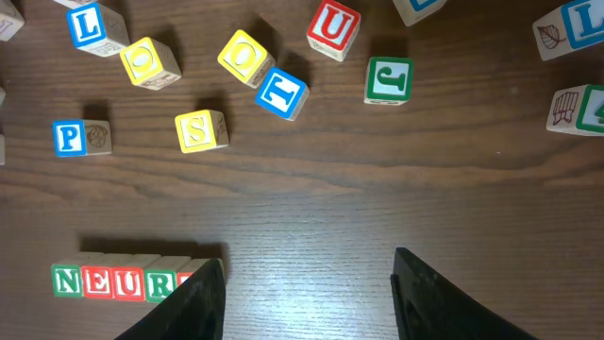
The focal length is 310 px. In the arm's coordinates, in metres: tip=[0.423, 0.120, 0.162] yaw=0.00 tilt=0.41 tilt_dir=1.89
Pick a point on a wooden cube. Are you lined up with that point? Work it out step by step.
Wooden cube: at (147, 57)
Going straight down, the gripper lands at: (326, 201)
Offset right in the image ≈ -0.139 m
Offset up in the image ≈ 0.116 m
Image right, in the arm's axes = (cos(yaw), sin(yaw)) = (cos(0.00), sin(0.00)) = (1.000, 0.000)
Image up, in the arm's axes = (-sin(yaw), cos(yaw)) = (0.000, 1.000)
Move = offset right * image right + offset up * image up = -0.139 * (1.000, 0.000) + 0.116 * (0.000, 1.000) = (-0.139, 0.116) m
Goal = tip + move = (0.423, 0.120) + (-0.139, 0.116) = (0.284, 0.236) m
Distance to move = sqrt((-0.139)^2 + 0.116^2) = 0.181 m
Lined up (within 0.02 m)? 0.181 >= 0.02, so no
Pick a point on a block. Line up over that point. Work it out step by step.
Block: at (246, 59)
Going straight down, the gripper lands at: (326, 201)
Offset right in the image ≈ -0.058 m
Offset up in the image ≈ 0.110 m
Image right, in the arm's axes = (cos(yaw), sin(yaw)) = (cos(0.00), sin(0.00)) = (1.000, 0.000)
Image up, in the arm's axes = (-sin(yaw), cos(yaw)) = (0.000, 1.000)
Move = offset right * image right + offset up * image up = -0.058 * (1.000, 0.000) + 0.110 * (0.000, 1.000) = (-0.058, 0.110) m
Goal = tip + move = (0.423, 0.120) + (-0.058, 0.110) = (0.365, 0.230) m
Distance to move = sqrt((-0.058)^2 + 0.110^2) = 0.124 m
Lined up already (within 0.02 m)? 0.124 >= 0.02, so no
